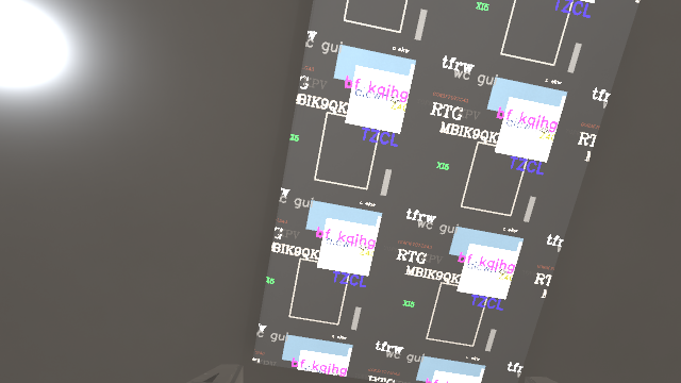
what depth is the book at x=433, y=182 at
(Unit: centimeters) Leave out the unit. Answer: 19.6
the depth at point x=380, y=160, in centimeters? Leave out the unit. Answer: 19.3
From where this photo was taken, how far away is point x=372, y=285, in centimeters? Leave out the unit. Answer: 20.7
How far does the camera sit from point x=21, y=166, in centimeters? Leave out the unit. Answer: 20.0
